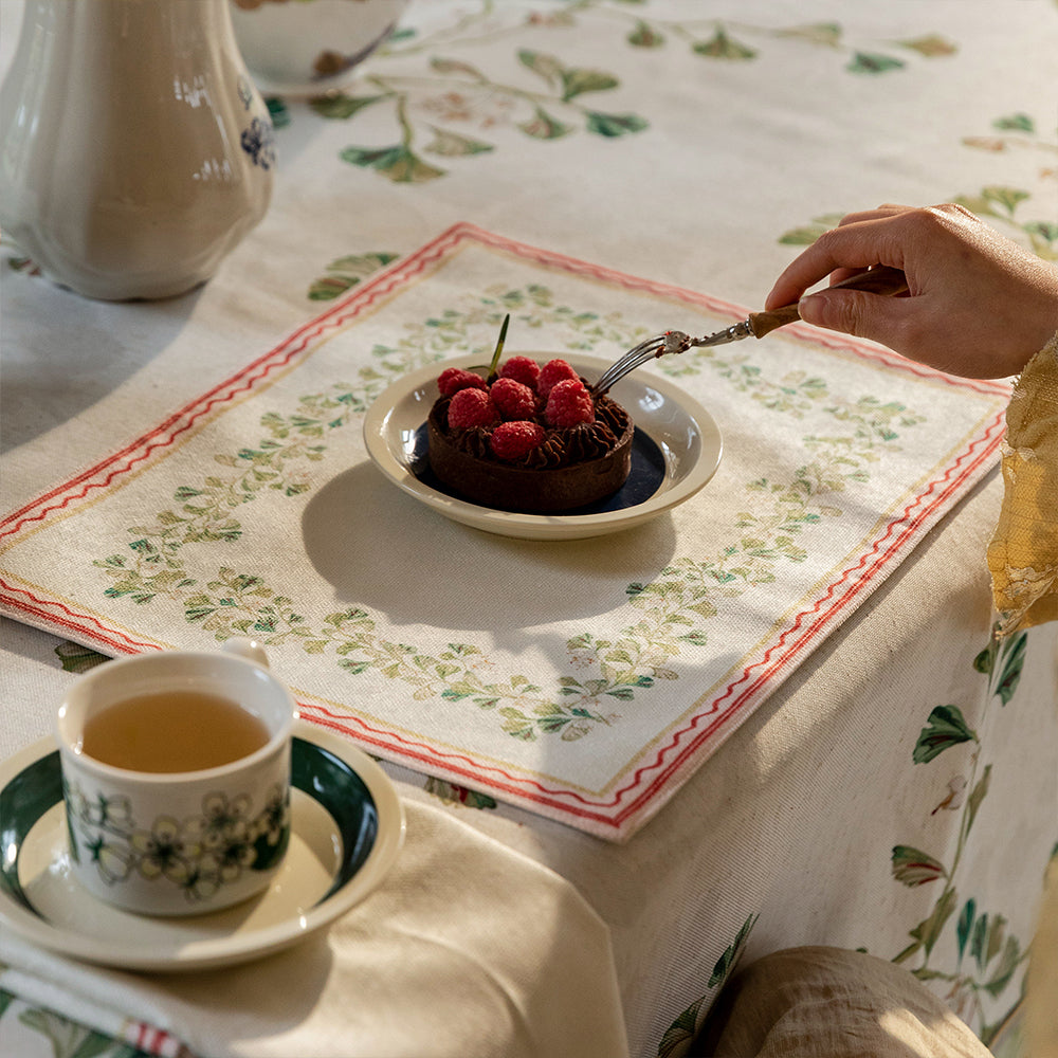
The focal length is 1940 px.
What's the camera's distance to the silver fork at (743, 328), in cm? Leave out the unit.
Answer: 84.8
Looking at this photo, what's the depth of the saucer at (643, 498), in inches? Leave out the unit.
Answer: 32.1
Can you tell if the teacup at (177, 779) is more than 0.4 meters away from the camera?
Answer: Yes.
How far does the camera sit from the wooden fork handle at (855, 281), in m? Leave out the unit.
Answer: 0.850
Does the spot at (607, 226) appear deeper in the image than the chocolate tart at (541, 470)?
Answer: Yes.
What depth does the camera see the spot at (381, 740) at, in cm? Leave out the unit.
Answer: 69.6
